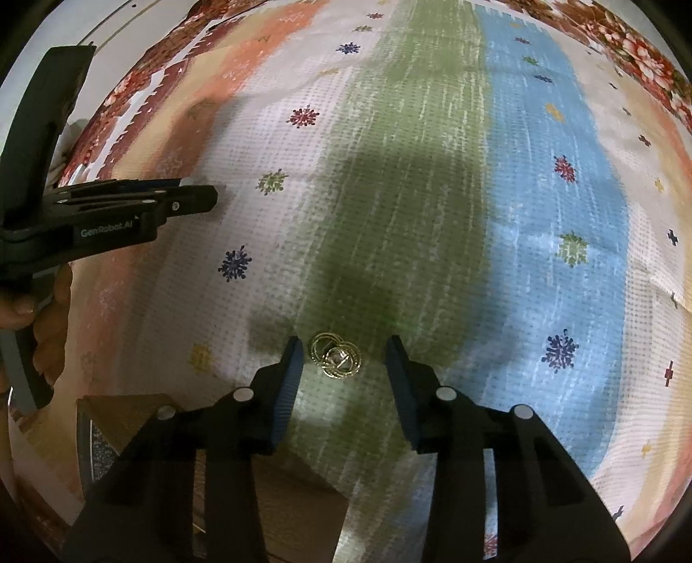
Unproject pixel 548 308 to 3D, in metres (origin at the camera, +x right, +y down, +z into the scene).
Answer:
(0.105, 0.014, 0.108)

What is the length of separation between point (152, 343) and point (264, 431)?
0.134 metres

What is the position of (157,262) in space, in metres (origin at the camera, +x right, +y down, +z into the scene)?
(-0.138, -0.013, 0.160)

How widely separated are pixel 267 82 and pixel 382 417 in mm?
276

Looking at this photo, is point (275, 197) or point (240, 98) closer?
point (275, 197)

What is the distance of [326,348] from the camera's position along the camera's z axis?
12.6 cm

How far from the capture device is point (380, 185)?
0.469 feet

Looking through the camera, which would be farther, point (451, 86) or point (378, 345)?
point (451, 86)

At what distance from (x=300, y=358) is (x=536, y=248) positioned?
0.442 ft

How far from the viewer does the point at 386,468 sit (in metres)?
0.105

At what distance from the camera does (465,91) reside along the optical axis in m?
0.150

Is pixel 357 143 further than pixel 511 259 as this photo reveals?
Yes

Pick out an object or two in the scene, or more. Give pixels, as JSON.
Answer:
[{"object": "brown cardboard box", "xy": [130, 420]}]

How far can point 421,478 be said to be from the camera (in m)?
0.100

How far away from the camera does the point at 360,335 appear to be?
0.408 ft

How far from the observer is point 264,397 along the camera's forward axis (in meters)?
0.079

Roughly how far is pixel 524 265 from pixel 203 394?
0.632ft

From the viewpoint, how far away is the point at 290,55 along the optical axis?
19.8 centimetres
